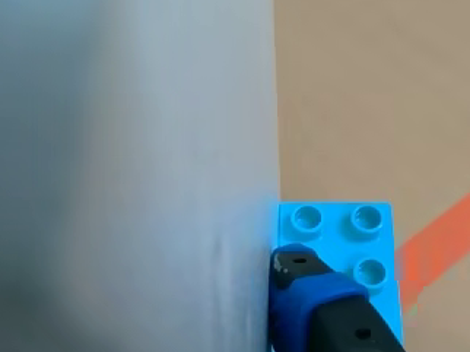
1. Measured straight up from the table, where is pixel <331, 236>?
Its height is 6.4 cm.
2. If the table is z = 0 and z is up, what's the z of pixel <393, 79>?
Its height is 0.0 cm.
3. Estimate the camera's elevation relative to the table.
The camera is at 19.4 cm.
